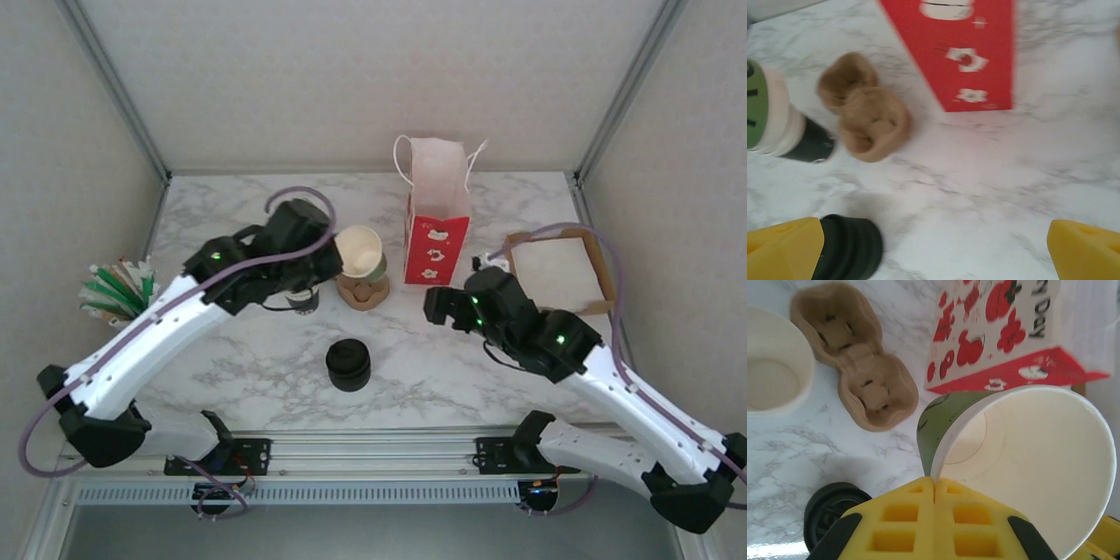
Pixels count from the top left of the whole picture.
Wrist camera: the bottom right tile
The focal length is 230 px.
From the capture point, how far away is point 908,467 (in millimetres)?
409

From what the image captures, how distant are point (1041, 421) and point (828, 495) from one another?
0.26m

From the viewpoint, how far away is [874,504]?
6.9 centimetres

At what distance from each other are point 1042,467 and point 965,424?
0.08 meters

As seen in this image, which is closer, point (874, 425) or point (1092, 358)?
point (1092, 358)

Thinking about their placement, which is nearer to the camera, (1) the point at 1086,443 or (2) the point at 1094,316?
(1) the point at 1086,443

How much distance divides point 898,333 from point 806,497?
1.014 ft

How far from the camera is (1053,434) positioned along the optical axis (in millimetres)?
132

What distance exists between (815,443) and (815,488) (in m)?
0.07

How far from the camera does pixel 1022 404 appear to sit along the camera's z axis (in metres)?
0.14

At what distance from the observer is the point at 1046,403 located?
117mm

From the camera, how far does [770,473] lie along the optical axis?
1.012ft

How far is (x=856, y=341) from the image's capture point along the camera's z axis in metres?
0.35

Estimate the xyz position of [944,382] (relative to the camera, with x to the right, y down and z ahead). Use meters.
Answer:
(0.020, -0.060, 0.376)

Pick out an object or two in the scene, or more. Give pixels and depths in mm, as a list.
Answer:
- lidless green paper cup (1026, 466): 151 mm
- brown moulded-pulp two-cup carrier (854, 361): 311 mm

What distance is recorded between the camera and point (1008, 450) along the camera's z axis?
0.16 m

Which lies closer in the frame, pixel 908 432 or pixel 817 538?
pixel 817 538

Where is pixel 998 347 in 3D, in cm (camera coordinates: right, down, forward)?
(8.0, -8.8, 27.8)
